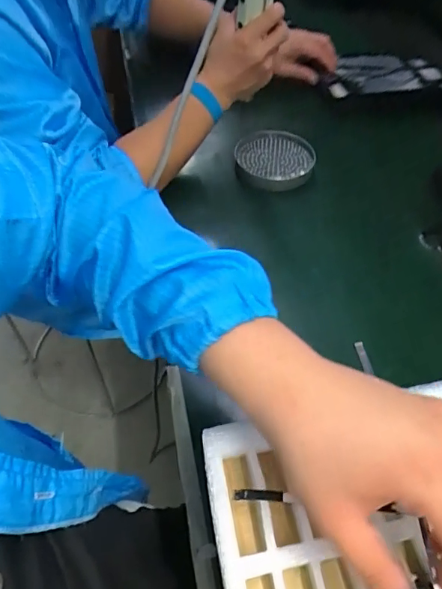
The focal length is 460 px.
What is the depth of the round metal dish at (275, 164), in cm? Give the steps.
Opposite edges: (234, 160), (316, 160)
True size: about 11.8 cm
Apparent size = 316 - 234 = 82 px
Distance = focal length * true size / apparent size = 460 * 11.8 / 82 = 66.2 cm
